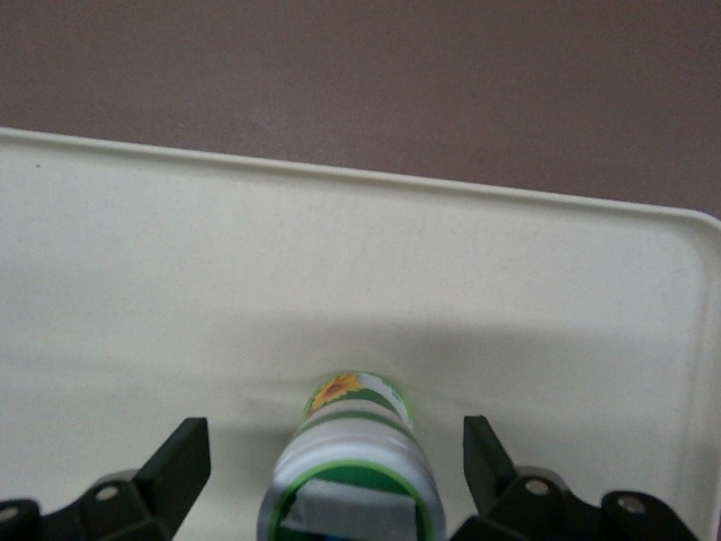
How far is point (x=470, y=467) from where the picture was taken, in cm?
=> 12.9 cm, roughly.
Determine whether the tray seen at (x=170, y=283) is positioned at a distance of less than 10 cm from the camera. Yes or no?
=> no
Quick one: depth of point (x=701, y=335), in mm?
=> 204 mm or so.
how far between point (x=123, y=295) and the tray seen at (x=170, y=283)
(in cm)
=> Somewhere around 2.3 cm.
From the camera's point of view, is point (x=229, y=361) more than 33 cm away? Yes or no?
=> no
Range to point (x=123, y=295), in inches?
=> It's 8.0 in away.
